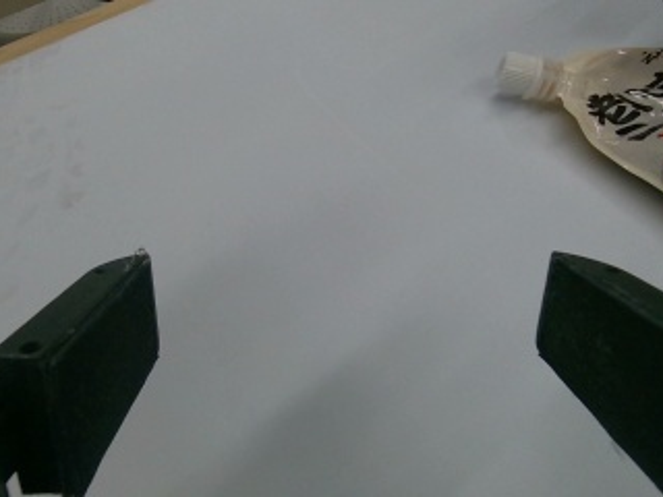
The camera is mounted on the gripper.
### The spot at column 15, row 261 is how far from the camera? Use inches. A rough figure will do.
8in

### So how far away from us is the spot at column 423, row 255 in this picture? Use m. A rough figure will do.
0.18m

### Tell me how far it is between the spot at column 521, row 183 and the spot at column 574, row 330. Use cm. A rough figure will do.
12cm

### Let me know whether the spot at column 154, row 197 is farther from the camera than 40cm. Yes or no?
No

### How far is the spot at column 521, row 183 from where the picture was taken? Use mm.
197mm

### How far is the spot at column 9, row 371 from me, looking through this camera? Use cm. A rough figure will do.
6cm

